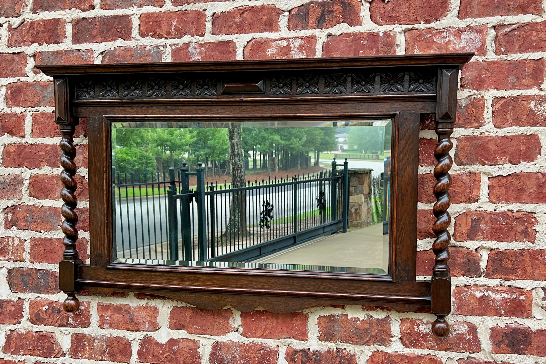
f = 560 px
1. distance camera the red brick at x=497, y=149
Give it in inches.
49.9 inches
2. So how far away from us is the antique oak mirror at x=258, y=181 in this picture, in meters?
1.356 meters
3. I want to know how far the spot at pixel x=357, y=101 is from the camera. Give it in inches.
50.3 inches
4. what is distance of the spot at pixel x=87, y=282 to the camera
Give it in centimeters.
139.0 centimeters
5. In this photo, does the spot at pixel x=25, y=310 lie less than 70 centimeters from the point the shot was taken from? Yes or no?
no
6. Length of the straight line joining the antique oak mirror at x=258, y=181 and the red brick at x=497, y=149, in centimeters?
55.8 centimeters
